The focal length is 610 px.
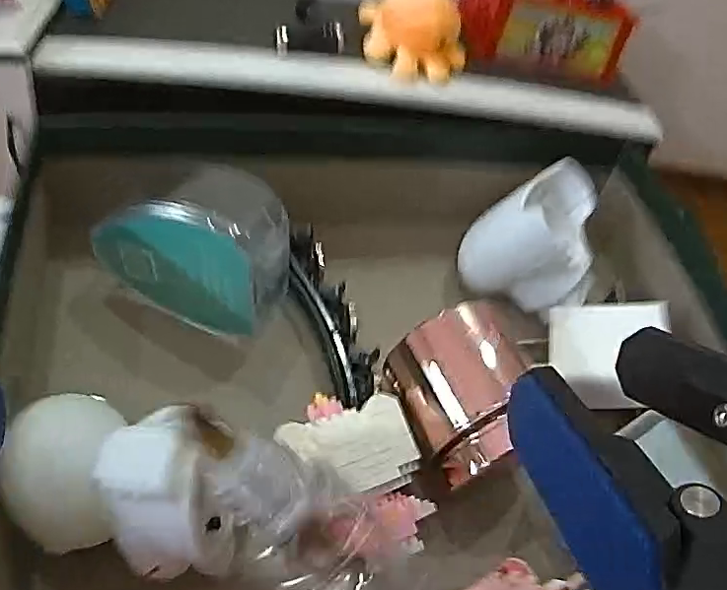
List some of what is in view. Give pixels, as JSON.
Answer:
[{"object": "clear plastic jar", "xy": [316, 545]}]

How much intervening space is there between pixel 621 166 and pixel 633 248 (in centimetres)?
4.2

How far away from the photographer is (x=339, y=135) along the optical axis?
0.239 m

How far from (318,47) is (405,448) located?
902 millimetres

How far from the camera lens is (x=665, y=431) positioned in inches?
7.92

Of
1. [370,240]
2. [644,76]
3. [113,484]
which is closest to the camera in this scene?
[113,484]

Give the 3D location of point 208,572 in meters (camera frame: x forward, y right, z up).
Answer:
(0.155, -0.040, -0.080)

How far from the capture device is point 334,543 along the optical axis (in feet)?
0.563

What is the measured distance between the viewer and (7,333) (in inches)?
6.47

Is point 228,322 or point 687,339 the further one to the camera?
point 687,339

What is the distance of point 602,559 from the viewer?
0.084m

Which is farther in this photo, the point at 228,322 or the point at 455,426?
the point at 228,322

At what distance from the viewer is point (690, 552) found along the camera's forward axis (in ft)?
0.225

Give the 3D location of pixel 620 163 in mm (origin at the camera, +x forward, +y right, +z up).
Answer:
(287, 134, 61)

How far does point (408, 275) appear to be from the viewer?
0.868ft

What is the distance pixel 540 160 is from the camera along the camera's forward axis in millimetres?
276

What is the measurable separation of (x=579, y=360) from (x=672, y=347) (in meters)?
0.086

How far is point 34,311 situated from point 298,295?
102mm
